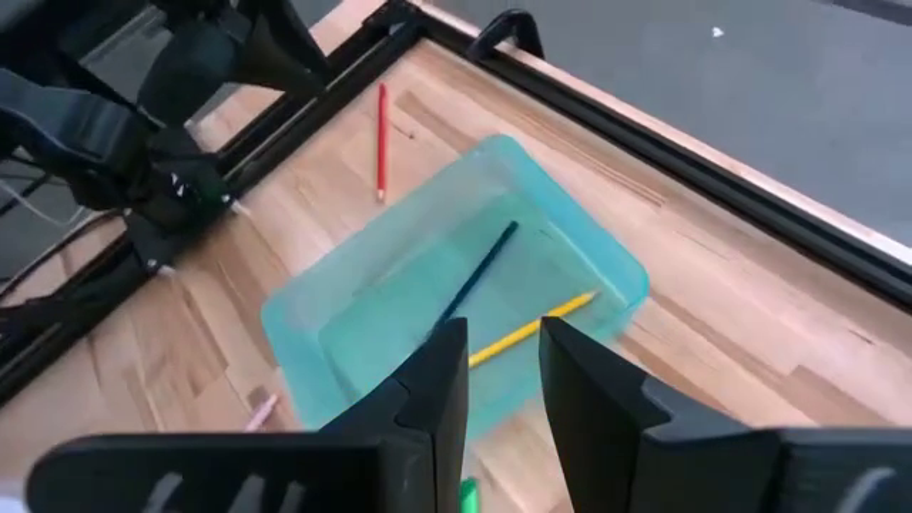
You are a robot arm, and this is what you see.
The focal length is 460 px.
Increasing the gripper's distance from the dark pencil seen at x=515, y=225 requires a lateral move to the left.
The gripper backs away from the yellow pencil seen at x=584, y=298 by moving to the left.
